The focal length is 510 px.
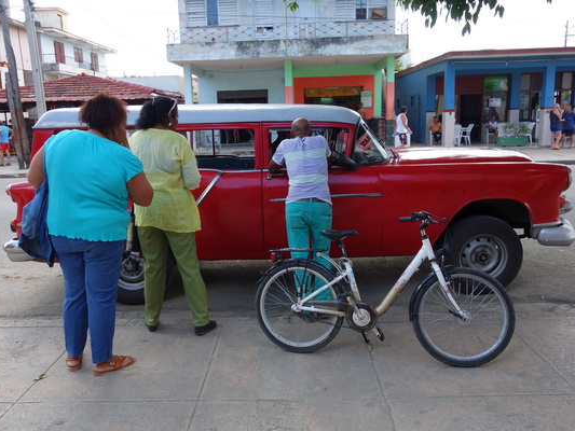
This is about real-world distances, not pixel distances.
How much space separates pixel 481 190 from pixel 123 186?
10.5 feet

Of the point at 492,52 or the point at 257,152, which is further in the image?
the point at 492,52

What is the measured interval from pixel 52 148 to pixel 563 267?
5.45 metres

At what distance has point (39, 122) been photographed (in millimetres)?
4720

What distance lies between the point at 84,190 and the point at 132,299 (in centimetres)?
199

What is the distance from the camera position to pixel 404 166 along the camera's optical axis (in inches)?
190

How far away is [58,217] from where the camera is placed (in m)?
3.29

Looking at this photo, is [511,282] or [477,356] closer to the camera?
[477,356]

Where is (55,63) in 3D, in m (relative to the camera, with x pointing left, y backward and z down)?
(18.37, -40.07, -12.09)

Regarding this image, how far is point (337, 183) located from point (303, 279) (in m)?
1.26

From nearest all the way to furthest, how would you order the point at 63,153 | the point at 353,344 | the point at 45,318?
the point at 63,153
the point at 353,344
the point at 45,318

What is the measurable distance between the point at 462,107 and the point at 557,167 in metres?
19.2

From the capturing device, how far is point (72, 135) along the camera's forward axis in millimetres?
3258

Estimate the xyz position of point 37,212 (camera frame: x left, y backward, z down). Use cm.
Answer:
(166, -336, -2)

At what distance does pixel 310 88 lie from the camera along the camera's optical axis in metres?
24.2

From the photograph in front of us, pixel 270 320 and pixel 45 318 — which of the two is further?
pixel 45 318

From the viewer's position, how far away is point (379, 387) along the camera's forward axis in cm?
333

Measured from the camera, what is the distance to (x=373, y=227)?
4.81 meters

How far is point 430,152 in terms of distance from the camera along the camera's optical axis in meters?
5.66

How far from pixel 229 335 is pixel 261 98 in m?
21.1

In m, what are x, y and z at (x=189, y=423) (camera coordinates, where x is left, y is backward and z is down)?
(0.57, -2.97, 1.22)

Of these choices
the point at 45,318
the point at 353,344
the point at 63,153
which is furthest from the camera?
the point at 45,318

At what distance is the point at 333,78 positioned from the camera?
2377 centimetres
